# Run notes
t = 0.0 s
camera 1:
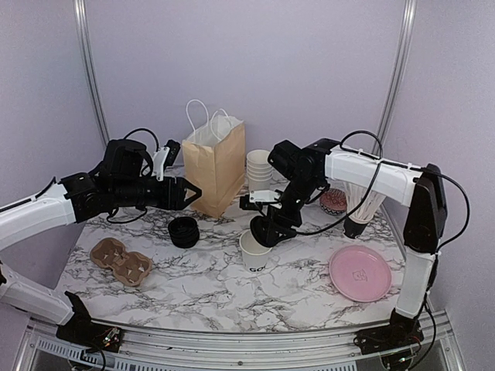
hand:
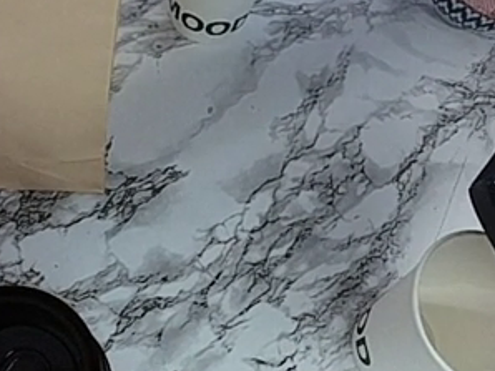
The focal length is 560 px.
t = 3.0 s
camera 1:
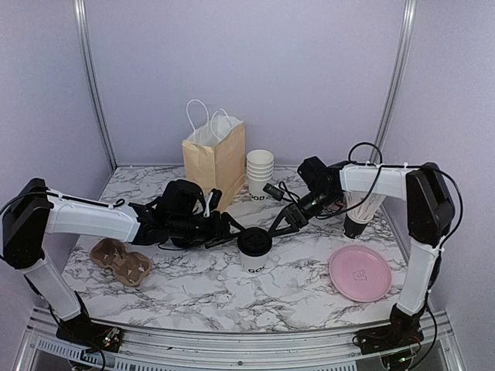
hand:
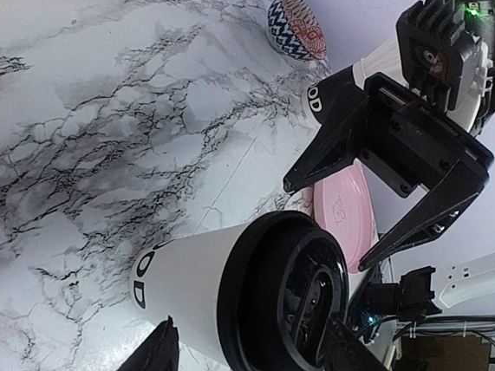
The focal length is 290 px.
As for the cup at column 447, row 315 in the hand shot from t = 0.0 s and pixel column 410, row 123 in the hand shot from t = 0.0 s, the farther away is pixel column 410, row 123 in the hand shot from t = 0.0 s.
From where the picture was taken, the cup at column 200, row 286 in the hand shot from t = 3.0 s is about 0.119 m away.
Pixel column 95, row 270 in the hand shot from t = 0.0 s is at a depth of 0.345 m.
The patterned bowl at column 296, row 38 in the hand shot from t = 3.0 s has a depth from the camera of 0.338 m.
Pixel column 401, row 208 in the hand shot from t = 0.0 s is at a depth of 0.419 m.
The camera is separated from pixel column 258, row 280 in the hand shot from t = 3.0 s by 0.108 m.
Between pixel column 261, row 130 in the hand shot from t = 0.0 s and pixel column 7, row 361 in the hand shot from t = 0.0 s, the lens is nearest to pixel column 7, row 361 in the hand shot from t = 0.0 s.
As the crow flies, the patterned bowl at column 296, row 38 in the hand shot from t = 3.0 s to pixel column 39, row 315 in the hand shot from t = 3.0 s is 0.385 m.
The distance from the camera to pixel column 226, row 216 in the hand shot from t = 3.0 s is 0.271 m.
